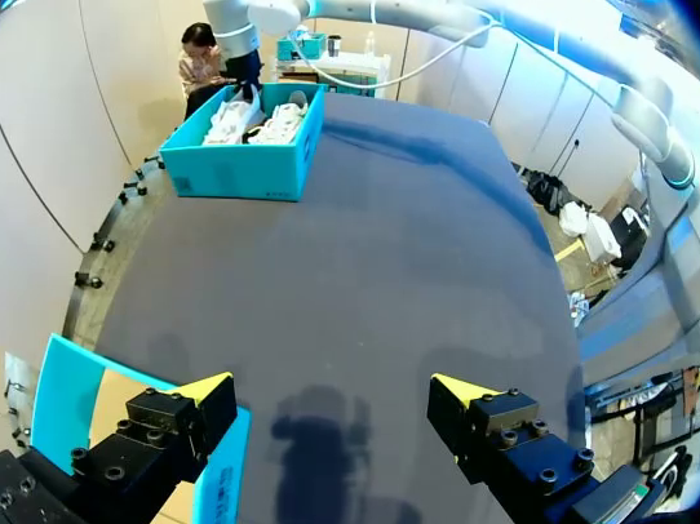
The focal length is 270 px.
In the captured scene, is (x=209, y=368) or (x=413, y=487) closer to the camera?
(x=413, y=487)

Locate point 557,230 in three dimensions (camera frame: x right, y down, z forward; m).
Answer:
(1.779, -0.293, 1.835)

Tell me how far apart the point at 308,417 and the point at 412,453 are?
0.526 ft

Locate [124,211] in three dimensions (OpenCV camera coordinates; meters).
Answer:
(-1.699, -0.418, 1.529)

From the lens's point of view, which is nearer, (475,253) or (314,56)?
(475,253)

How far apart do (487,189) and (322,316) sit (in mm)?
570

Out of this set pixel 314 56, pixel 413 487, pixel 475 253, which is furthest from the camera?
pixel 314 56

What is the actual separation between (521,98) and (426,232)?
2080mm

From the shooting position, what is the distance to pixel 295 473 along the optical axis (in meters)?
0.281

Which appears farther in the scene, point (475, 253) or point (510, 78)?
point (510, 78)

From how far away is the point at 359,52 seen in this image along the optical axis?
5.743 feet

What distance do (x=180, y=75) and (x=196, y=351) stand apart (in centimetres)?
193.4

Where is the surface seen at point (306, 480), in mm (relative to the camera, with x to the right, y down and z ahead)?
(-54, 293, 276)

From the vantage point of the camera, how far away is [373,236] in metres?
0.523

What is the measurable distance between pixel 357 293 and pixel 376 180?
12.07 inches

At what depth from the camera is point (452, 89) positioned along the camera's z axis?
5.851 feet

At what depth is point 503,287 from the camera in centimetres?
48.9

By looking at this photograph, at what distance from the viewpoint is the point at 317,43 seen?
134.4 cm

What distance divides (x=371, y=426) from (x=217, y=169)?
20.98 inches

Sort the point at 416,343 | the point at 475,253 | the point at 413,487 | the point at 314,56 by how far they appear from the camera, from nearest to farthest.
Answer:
the point at 413,487 → the point at 416,343 → the point at 475,253 → the point at 314,56

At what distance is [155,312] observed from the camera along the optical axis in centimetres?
38.4

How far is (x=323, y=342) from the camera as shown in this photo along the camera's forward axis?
15.59 inches

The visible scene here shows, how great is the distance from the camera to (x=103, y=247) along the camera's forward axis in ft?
4.206
